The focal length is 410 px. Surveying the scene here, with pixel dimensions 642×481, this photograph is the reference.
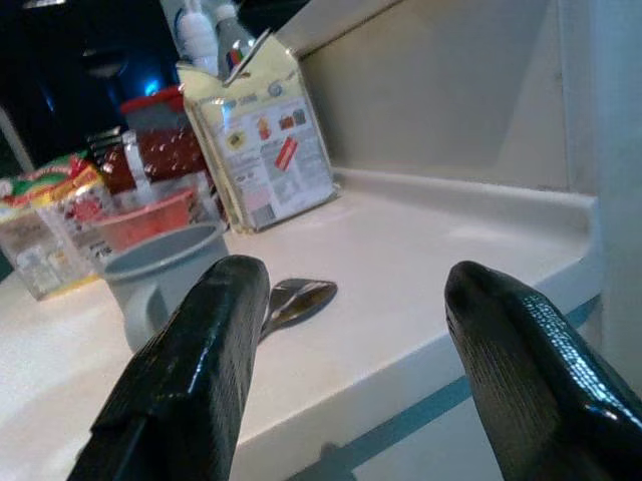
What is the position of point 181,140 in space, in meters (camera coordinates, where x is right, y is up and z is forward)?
(-0.200, 0.139, 0.565)

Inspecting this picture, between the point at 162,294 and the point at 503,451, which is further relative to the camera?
the point at 162,294

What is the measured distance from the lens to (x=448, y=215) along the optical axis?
39.2 cm

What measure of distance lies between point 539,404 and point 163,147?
1.903 feet

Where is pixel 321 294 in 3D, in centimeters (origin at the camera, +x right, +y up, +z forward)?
(-0.3, -4.0, 31.2)

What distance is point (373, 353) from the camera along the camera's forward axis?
0.241 m

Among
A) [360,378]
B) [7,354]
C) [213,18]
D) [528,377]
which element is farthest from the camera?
[213,18]

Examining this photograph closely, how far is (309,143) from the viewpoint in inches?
21.29

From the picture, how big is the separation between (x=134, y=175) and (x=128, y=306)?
0.368 metres

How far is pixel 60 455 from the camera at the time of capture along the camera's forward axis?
0.228m

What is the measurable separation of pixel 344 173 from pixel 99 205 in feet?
1.102

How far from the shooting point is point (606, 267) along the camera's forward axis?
0.956 ft

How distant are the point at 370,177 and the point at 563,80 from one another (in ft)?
0.943

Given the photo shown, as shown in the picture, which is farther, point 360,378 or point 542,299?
point 360,378

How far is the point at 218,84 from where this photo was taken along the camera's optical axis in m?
0.522

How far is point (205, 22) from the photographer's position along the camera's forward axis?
70.4 cm

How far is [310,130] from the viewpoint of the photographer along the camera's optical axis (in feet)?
1.766

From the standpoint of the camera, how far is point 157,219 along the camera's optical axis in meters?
0.462

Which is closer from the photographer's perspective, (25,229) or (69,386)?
(69,386)

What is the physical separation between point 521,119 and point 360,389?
8.44 inches

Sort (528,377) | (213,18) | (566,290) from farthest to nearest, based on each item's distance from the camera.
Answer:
(213,18), (566,290), (528,377)

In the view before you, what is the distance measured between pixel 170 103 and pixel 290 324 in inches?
17.66

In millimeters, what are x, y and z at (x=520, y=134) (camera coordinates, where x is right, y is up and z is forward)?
(140, 77, 294)
